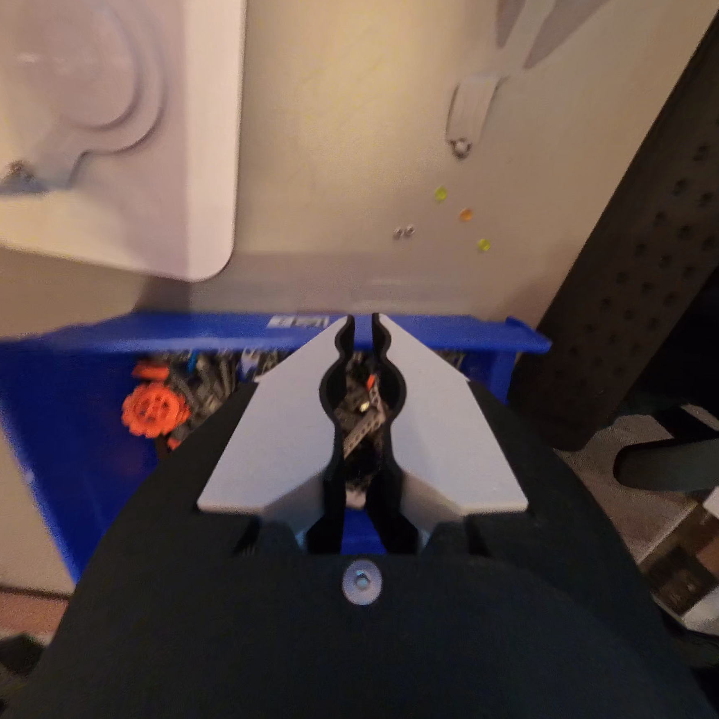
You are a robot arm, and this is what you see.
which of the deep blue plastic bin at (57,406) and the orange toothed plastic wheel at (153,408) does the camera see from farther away The orange toothed plastic wheel.
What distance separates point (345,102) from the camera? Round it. Approximately 20 cm.
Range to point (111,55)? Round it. Approximately 18 cm.
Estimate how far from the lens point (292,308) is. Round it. Approximately 26 cm.
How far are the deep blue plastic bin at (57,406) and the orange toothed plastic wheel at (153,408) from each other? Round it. Approximately 6 cm.
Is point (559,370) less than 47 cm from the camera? Yep.
